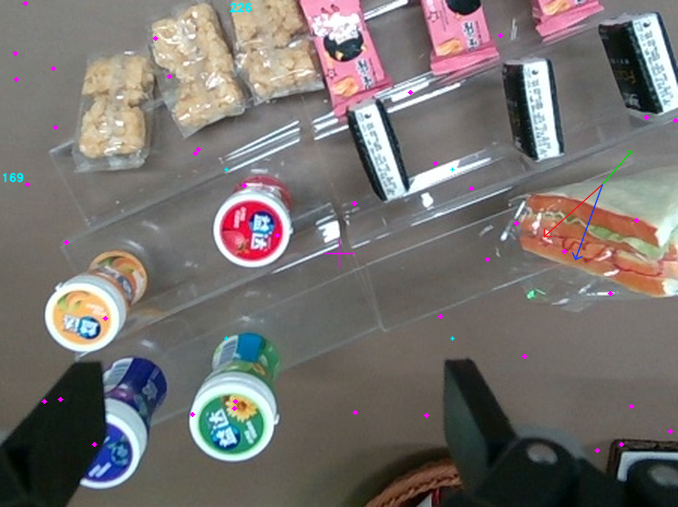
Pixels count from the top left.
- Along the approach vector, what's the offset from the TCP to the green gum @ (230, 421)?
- about 0.199 metres
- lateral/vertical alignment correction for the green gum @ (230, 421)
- 0.046 metres to the left, 0.136 metres down
